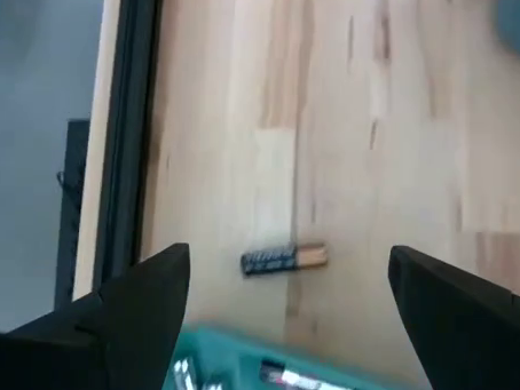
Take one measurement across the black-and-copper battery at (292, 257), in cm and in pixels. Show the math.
Actual size ≈ 4.9 cm
Endpoints: (240, 265), (325, 252)
Size in pixels = √((325 − 240)² + (265 − 252)²) = 86 px
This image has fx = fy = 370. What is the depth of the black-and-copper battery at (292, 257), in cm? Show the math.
Depth = focal length × actual size / size in pixels = 370 × 4.9 / 86 = 21.1 cm
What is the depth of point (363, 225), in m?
0.212
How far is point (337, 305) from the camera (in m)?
0.210
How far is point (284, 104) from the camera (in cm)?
22.9
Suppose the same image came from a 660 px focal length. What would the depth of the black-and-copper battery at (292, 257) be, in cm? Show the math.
Depth = focal length × actual size / size in pixels = 660 × 4.9 / 86 = 37.6 cm
